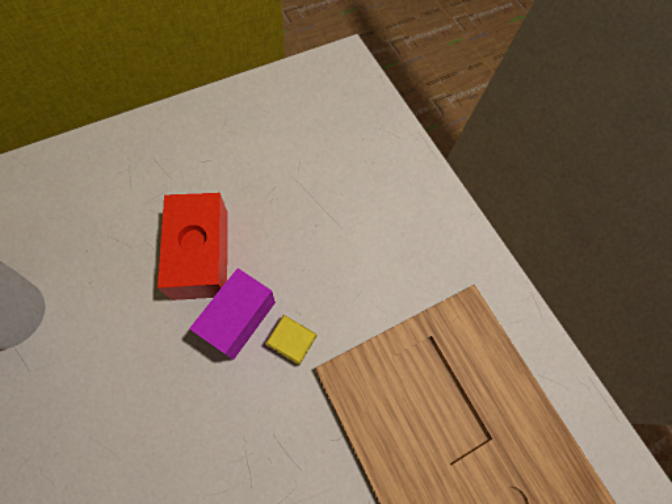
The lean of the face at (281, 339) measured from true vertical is 90°.
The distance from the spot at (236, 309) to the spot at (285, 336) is 45 mm.
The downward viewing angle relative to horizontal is 69°.
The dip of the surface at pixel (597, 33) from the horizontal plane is 90°.
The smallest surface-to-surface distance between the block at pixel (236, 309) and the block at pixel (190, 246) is 4 mm.
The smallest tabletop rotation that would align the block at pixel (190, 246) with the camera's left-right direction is 85°.
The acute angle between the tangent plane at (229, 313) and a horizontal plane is 0°.
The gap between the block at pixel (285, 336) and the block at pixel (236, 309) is 13 mm.
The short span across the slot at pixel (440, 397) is 38 mm.
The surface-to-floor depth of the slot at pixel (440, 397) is 6 mm.
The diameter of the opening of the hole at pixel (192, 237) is 22 mm.
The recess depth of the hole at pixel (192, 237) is 9 mm.
